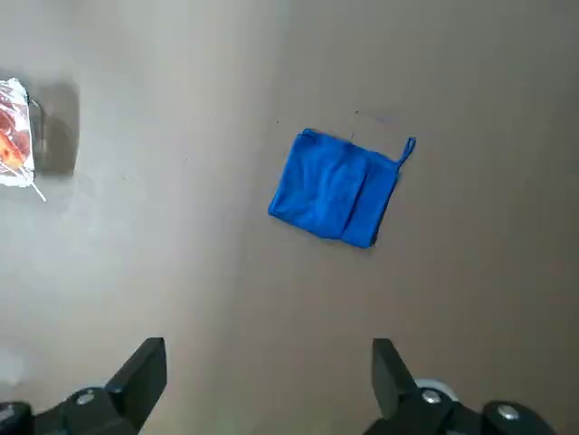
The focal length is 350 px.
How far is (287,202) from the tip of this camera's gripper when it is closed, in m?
0.40

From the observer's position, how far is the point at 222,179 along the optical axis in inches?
22.05

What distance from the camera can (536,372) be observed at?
594mm

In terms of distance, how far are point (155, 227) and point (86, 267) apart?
0.14 meters

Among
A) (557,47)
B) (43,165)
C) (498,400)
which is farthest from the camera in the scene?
(498,400)

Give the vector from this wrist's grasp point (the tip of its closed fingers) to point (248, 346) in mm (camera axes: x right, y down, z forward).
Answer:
(-65, 166, 449)

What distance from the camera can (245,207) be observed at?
56.6cm

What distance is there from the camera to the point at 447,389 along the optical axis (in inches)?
23.78

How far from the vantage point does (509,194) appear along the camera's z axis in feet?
1.80

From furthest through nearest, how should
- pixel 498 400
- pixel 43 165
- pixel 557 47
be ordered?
pixel 498 400 → pixel 43 165 → pixel 557 47

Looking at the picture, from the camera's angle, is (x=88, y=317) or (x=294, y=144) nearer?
(x=294, y=144)

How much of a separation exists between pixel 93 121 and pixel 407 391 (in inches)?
23.77

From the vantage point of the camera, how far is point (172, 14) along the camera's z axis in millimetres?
522

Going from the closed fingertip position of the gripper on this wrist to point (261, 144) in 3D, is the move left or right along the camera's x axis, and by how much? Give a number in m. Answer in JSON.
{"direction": "left", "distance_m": 0.037}

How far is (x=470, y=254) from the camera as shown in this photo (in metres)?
0.56

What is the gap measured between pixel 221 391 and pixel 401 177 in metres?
0.48

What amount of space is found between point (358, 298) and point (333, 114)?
0.30 m

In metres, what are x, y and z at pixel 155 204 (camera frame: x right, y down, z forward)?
(-0.221, -0.024, 0.570)

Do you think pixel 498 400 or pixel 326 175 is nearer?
pixel 326 175

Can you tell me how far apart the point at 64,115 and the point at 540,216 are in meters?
0.77

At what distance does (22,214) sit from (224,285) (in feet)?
1.18

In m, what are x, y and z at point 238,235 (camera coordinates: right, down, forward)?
(-0.085, 0.026, 0.574)

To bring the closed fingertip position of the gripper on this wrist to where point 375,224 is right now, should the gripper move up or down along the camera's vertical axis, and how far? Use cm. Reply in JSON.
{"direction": "up", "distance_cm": 4.6}

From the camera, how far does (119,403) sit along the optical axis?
10.4cm

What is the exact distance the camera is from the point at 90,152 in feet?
1.84

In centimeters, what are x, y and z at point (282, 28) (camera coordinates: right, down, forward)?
(-1.2, -28.4, 52.0)
